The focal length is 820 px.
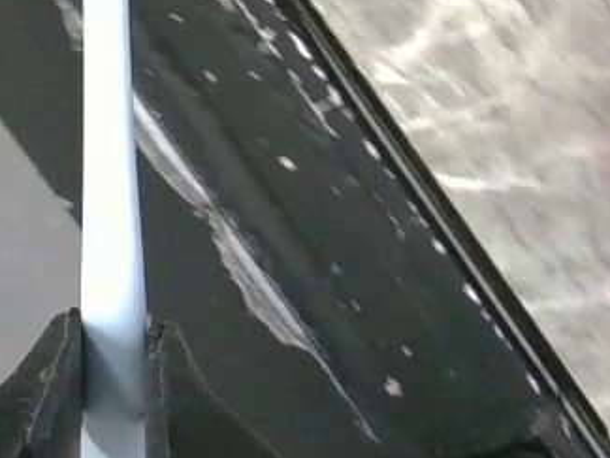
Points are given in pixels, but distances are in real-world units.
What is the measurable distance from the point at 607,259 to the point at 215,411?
0.716ft

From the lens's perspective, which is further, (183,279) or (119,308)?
(183,279)

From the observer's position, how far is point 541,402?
1.004 feet

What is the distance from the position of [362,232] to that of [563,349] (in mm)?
78

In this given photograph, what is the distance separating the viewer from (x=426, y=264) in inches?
11.76

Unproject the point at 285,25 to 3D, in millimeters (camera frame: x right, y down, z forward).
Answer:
(-8, -69, 282)

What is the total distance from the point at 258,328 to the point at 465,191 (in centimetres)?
9.2

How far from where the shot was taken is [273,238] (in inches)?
12.06

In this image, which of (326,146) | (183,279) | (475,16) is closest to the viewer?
(475,16)

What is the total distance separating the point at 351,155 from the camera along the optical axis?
29.2cm

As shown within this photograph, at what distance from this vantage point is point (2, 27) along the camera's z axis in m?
0.298

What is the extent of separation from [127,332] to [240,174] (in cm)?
17.5

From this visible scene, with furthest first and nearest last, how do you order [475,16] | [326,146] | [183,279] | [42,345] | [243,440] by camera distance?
[183,279], [326,146], [475,16], [42,345], [243,440]

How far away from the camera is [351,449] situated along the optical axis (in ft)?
1.065

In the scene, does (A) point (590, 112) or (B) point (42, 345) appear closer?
(B) point (42, 345)

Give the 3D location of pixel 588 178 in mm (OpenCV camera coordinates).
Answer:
(87, -16, 280)

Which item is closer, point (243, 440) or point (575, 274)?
point (243, 440)

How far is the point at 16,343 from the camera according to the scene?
1.141 ft

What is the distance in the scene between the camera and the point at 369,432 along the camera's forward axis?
32.1 centimetres

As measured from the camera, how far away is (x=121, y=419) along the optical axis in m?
0.133

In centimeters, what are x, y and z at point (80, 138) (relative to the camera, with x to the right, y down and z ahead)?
(-8.7, -3.5, 30.7)

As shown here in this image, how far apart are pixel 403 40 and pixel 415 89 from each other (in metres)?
0.016
